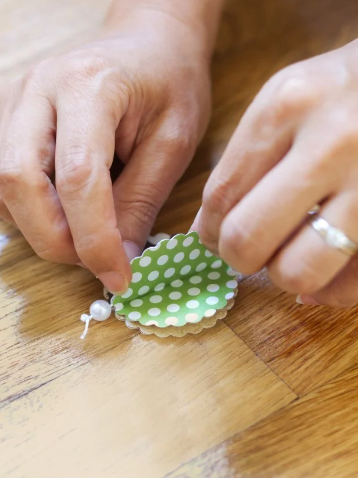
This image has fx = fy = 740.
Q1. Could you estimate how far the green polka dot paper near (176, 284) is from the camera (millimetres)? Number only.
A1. 281

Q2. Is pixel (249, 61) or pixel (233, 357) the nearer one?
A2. pixel (233, 357)

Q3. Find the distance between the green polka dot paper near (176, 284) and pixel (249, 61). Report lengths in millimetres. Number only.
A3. 147

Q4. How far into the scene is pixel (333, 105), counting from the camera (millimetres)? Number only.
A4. 218

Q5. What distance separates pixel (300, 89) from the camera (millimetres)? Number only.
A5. 221

